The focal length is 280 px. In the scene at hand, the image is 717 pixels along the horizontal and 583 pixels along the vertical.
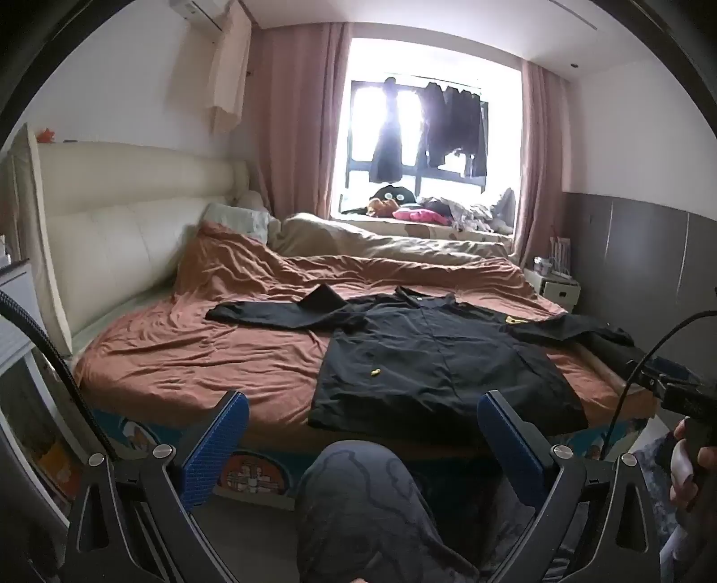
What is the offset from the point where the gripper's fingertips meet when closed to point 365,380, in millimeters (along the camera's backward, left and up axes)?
(-291, -10, -75)

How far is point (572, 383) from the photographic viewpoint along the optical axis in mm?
448

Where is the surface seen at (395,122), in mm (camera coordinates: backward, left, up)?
(-1902, -298, 1562)

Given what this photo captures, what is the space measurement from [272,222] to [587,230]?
2.153m

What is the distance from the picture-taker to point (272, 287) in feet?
3.288

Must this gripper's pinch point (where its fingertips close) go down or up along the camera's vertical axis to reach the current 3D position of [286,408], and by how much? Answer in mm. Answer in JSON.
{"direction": "down", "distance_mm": 132}

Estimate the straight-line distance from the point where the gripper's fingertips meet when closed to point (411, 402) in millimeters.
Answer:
256

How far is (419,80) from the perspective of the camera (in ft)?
5.938

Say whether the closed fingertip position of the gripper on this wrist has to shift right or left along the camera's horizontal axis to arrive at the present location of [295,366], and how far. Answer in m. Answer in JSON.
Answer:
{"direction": "left", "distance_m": 0.135}

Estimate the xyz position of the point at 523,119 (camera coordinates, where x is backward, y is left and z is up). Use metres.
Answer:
(-1.457, -1.257, 1.459)

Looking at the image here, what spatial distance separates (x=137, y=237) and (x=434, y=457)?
1.139 meters

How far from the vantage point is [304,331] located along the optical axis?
724 millimetres

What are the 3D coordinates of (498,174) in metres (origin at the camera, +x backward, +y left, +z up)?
(-2.120, -1.298, 1.268)

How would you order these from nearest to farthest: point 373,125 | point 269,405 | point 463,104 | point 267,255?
point 269,405, point 267,255, point 463,104, point 373,125

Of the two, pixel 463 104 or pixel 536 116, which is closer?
pixel 536 116

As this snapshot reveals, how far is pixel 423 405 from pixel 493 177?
8.400ft

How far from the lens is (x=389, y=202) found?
2203 mm

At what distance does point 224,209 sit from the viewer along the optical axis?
1.297 m

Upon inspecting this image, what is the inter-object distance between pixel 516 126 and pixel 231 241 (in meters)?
2.334

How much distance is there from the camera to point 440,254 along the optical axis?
1372 mm

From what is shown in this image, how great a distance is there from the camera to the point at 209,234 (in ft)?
3.691

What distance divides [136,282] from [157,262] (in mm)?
140

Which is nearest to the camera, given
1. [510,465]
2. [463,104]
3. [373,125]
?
[510,465]

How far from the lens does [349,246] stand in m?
1.446

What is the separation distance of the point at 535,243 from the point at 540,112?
1070 millimetres

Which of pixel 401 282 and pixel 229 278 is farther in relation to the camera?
pixel 401 282

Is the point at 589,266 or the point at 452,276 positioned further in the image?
the point at 589,266
